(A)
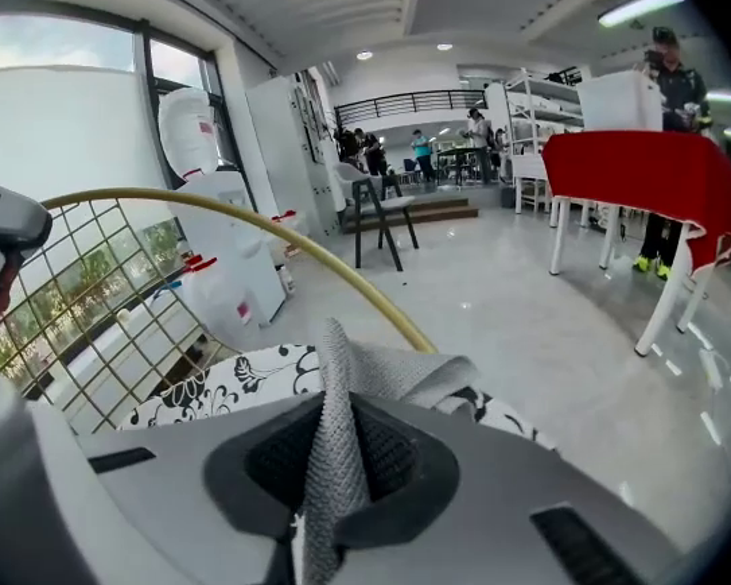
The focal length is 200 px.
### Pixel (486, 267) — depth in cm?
Pixel (486, 267) sits 124.0 cm from the camera.

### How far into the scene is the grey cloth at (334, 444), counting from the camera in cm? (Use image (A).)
Measured from the camera, the grey cloth at (334, 444) is 7.5 cm away.

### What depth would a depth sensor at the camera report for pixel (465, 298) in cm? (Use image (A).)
The depth of pixel (465, 298) is 99.9 cm.

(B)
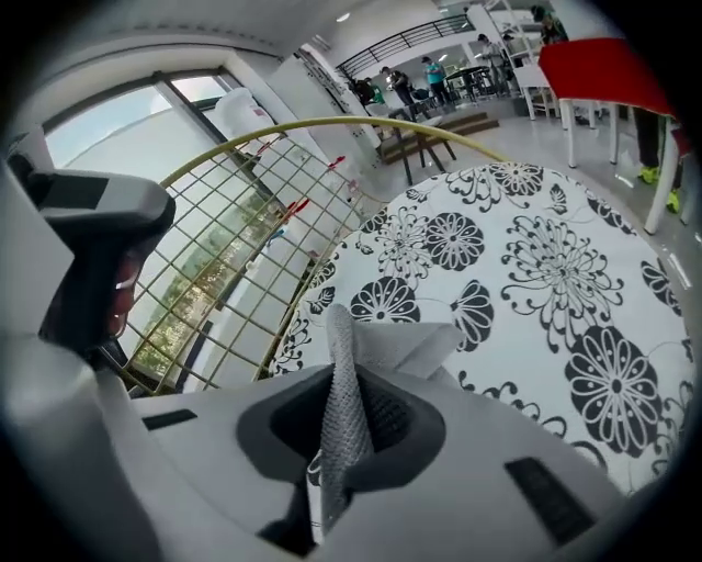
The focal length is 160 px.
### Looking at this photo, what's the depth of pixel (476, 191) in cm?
The photo places pixel (476, 191) at a depth of 16.4 cm.

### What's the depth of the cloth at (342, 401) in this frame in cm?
The range from the camera to the cloth at (342, 401) is 7.8 cm.

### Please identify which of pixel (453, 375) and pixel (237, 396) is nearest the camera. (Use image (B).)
Of pixel (237, 396) and pixel (453, 375), the one nearer the lens is pixel (237, 396).

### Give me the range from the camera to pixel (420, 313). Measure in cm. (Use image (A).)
The range from the camera to pixel (420, 313) is 96.1 cm.

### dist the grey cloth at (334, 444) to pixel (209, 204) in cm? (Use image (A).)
The distance separating the grey cloth at (334, 444) and pixel (209, 204) is roughly 24.8 cm.

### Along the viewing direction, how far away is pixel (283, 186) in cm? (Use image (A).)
The camera is separated from pixel (283, 186) by 178.8 cm.

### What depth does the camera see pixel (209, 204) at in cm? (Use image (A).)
Pixel (209, 204) lies at roughly 17.5 cm from the camera.

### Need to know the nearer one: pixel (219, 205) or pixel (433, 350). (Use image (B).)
Between pixel (219, 205) and pixel (433, 350), the lens is nearest to pixel (433, 350).

